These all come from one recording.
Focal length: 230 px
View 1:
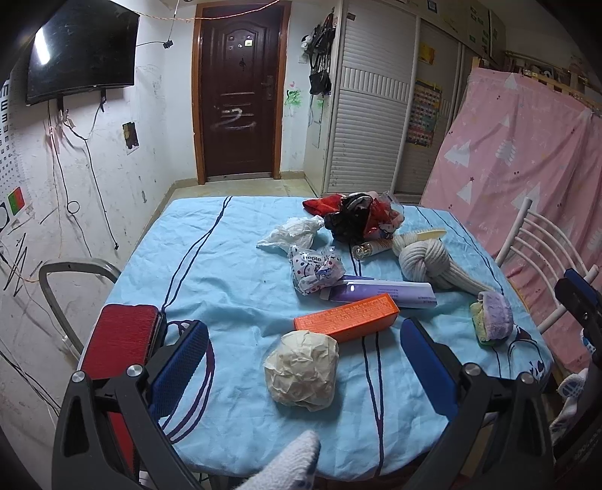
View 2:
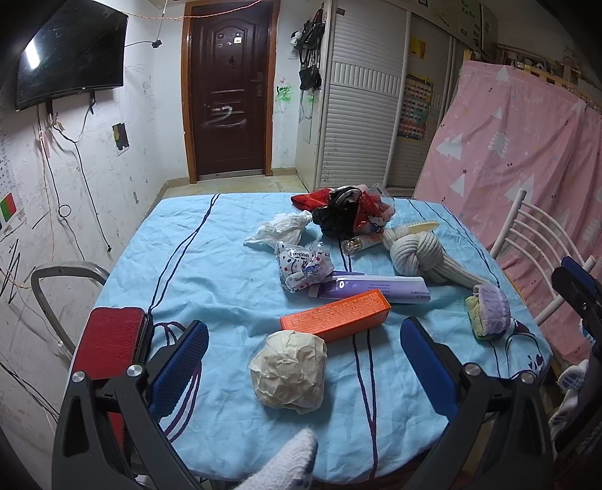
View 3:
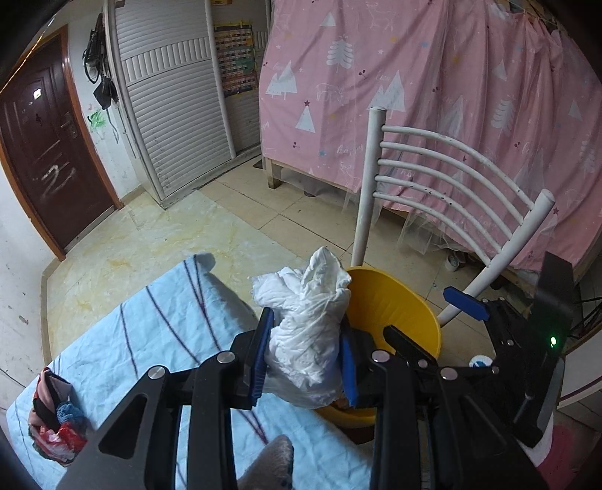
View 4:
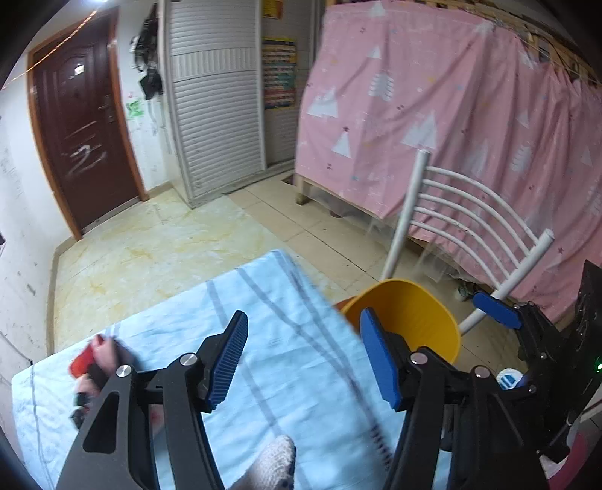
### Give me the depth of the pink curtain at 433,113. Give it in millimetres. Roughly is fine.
827 mm

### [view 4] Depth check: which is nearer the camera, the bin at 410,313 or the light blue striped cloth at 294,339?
The light blue striped cloth

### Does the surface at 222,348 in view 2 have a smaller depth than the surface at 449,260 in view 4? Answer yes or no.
Yes

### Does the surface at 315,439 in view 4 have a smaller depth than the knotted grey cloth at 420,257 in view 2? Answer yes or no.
Yes

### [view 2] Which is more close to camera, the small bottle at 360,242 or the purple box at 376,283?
The purple box

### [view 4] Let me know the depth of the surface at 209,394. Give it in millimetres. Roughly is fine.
64 mm

